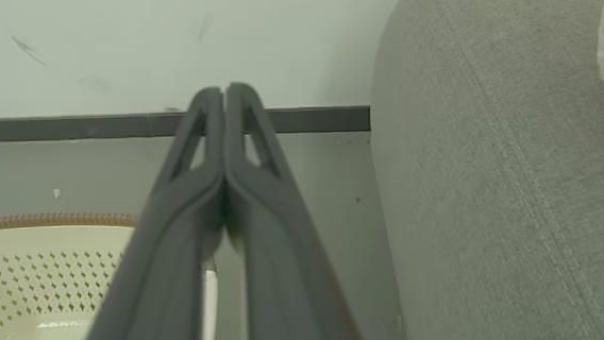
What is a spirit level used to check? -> Whether a surface is level
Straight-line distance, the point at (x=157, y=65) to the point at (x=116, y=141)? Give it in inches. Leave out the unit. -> 6.3
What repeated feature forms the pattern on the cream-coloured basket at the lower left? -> Holes
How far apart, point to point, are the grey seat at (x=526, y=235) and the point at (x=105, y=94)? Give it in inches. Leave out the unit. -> 23.4
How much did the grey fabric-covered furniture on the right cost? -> Can't tell from the photo
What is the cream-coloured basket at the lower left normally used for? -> Holding or storing things
